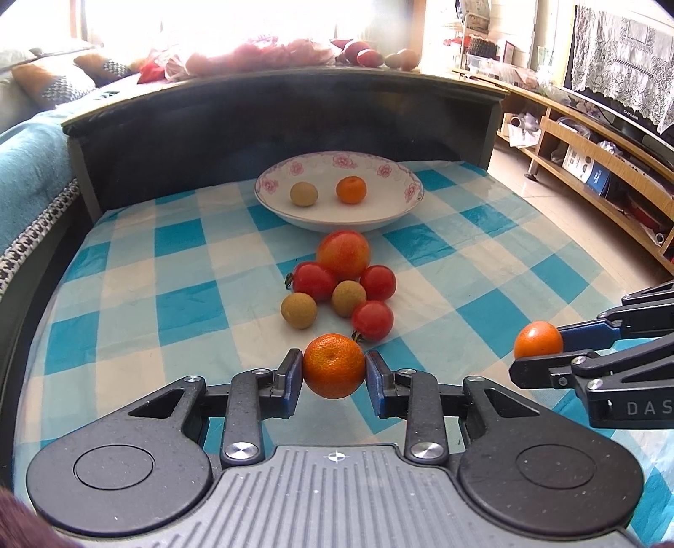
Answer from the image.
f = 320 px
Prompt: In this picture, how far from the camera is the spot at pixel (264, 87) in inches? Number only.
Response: 12.3

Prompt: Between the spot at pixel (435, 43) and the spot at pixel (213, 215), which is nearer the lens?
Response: spot at pixel (213, 215)

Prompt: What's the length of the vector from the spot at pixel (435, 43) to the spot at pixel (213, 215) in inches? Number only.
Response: 94.6

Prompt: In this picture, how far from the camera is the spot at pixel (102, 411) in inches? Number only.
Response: 6.2

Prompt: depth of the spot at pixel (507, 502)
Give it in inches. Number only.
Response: 1.5

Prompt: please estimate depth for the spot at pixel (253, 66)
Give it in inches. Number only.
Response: 11.9

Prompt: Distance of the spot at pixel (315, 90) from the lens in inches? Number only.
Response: 13.3

